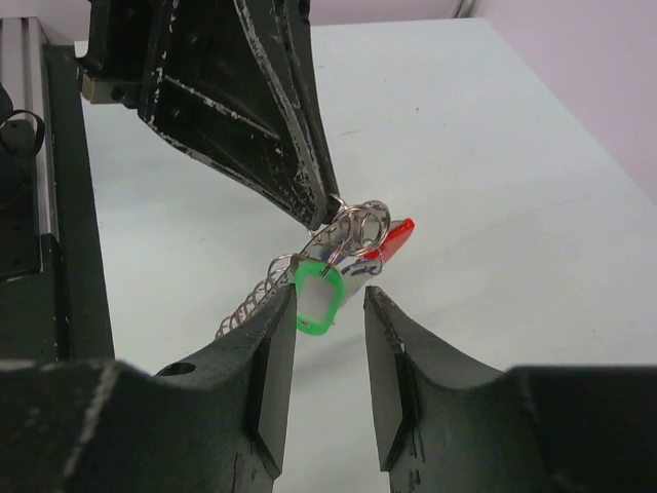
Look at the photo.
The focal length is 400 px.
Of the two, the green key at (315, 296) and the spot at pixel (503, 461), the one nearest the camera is the spot at pixel (503, 461).
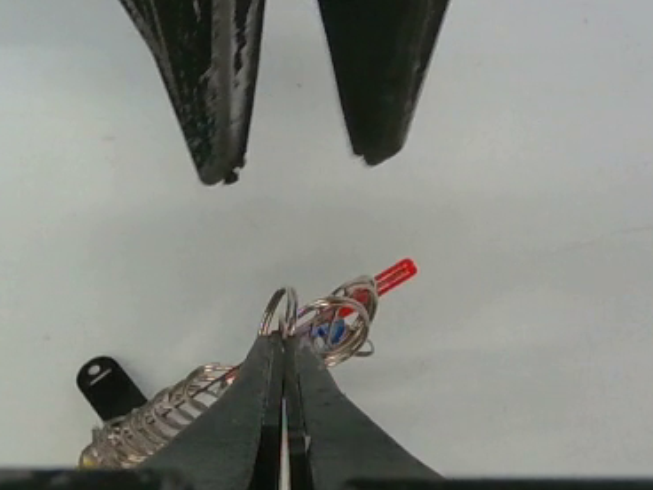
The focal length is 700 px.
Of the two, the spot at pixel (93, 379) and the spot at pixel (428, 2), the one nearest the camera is the spot at pixel (428, 2).
